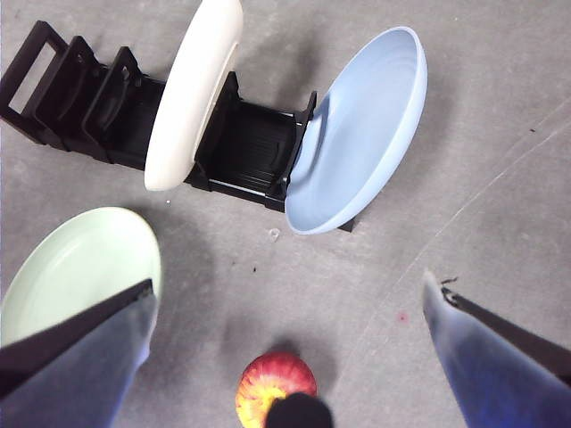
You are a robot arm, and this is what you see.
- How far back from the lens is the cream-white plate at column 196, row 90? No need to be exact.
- It's 30 cm away.
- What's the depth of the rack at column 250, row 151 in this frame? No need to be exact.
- Estimated at 46 cm.
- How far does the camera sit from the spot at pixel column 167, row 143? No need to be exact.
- The camera is 31 cm from the spot at pixel column 167, row 143.
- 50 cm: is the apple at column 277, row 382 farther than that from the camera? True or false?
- false
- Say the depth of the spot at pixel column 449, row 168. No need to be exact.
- 45 cm or so.
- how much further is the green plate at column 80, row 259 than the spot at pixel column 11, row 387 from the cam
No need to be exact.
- The gap is 37 cm.
